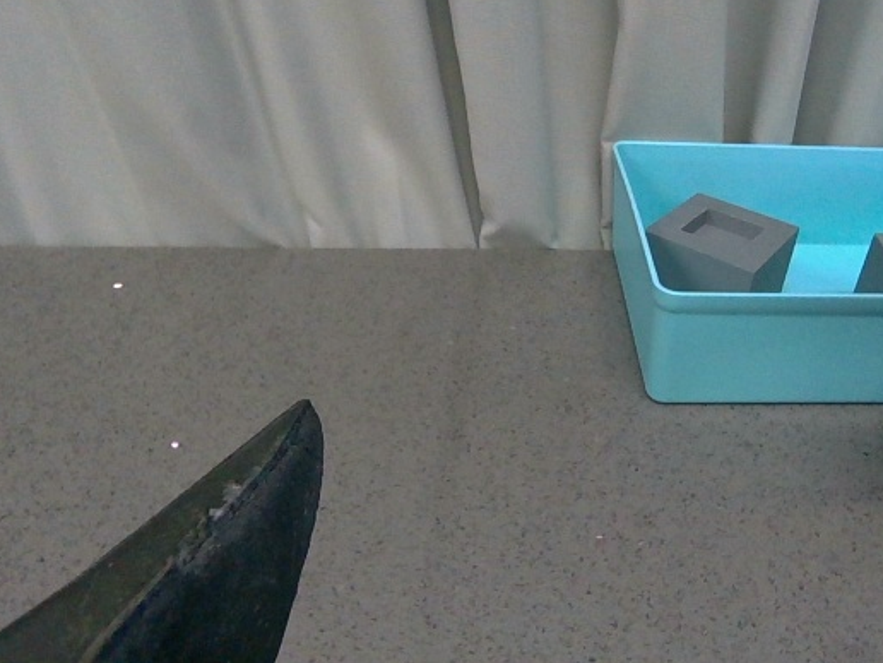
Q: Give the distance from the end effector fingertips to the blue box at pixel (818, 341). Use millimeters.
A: It's 383 millimeters.
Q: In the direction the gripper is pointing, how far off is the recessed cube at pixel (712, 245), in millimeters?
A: It's 370 millimeters.
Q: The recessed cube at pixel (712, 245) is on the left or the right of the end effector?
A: Pretty sure it's right.
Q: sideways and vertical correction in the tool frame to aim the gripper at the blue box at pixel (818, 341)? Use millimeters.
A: The in-plane displacement from the gripper axis to the blue box at pixel (818, 341) amounts to 175 millimeters to the right and 183 millimeters down.
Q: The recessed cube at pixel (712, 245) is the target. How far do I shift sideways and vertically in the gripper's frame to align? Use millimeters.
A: Move the gripper 121 millimeters to the right and 154 millimeters down.
